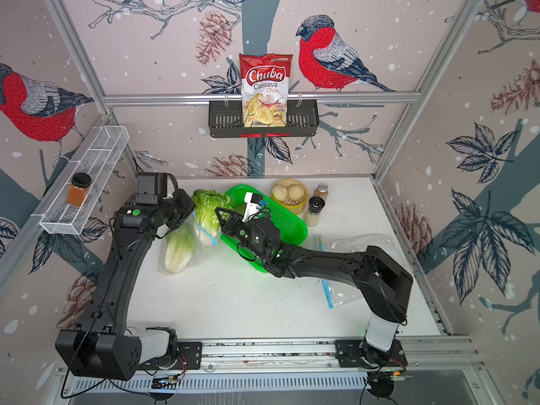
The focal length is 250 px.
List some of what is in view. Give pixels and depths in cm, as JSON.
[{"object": "black hanging wire basket", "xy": [225, 117], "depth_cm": 96.6}, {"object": "black lid spice shaker", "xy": [316, 203], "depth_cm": 98.4}, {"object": "white wire shelf", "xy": [95, 156], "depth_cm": 87.2}, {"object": "brown spice shaker", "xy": [322, 191], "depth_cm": 104.0}, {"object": "red Chuba chips bag", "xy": [265, 79], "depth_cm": 86.2}, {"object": "orange spice jar black lid", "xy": [78, 188], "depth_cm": 66.5}]
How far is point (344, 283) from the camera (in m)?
0.529
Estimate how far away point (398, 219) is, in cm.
112.4
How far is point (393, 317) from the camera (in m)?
0.472
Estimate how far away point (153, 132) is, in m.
1.098
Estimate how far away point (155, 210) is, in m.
0.531
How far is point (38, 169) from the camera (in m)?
0.694
